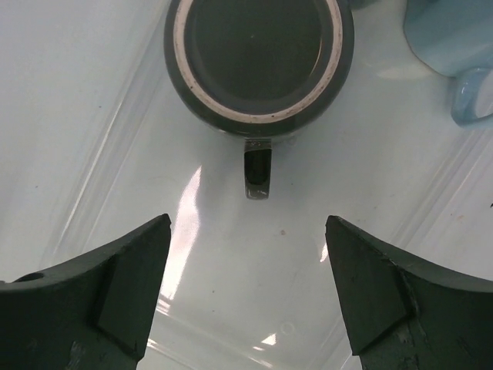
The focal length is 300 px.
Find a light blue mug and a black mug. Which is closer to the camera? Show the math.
Light blue mug: at (449, 32), depth ~ 16.0 cm
Black mug: at (257, 67), depth ~ 13.2 cm
Comparison: 13.2 < 16.0
Closer to the camera: black mug
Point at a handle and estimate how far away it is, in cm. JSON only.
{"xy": [470, 82], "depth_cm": 19.2}
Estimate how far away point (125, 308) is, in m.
0.095
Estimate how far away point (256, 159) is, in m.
0.153
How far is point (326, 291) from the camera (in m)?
0.241
